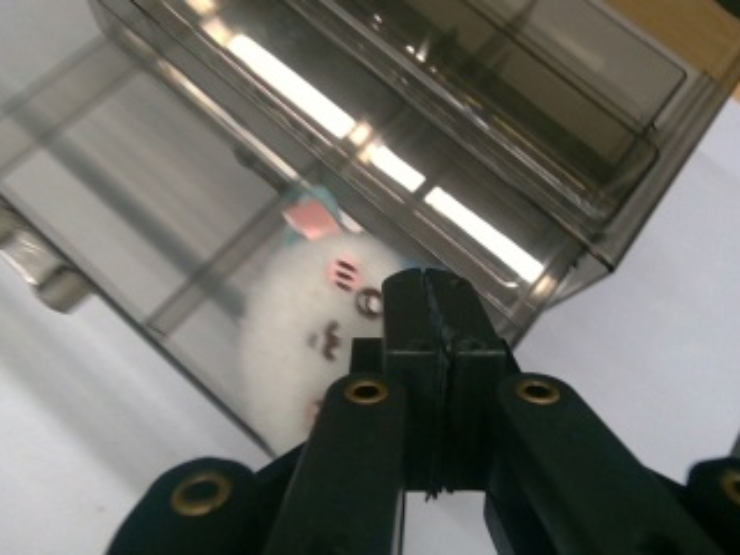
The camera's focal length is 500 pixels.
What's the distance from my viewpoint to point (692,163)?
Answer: 0.277 meters
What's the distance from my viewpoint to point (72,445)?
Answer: 0.187 meters
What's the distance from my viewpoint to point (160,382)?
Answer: 0.199 meters
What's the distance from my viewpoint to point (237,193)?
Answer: 0.230 meters
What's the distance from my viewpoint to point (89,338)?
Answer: 0.200 meters
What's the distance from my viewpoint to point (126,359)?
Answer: 0.200 meters
